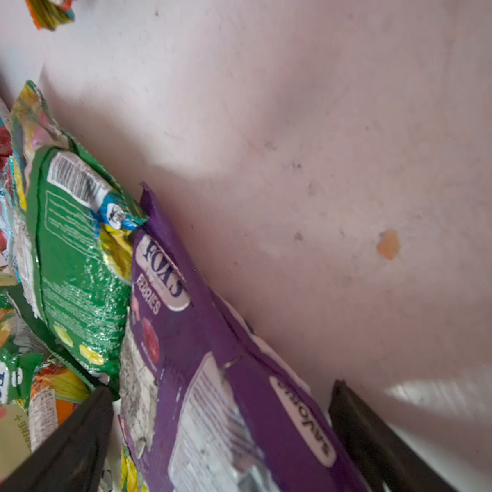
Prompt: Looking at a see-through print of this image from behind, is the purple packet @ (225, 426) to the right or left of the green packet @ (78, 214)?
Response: Left

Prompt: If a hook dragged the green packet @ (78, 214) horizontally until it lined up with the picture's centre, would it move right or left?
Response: Right

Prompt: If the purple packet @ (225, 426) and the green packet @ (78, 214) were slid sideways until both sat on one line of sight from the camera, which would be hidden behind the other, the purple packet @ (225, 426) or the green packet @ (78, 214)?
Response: The green packet

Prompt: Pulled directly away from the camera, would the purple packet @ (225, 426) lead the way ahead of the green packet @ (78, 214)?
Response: No

